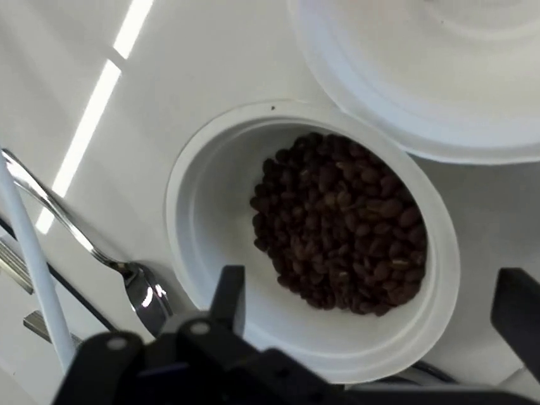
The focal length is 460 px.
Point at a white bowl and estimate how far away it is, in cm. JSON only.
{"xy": [354, 347], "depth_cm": 26.5}
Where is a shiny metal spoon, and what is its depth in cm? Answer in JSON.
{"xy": [145, 290], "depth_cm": 36.7}
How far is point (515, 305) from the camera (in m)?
0.145
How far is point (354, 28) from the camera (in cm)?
20.2
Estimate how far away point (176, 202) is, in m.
0.250
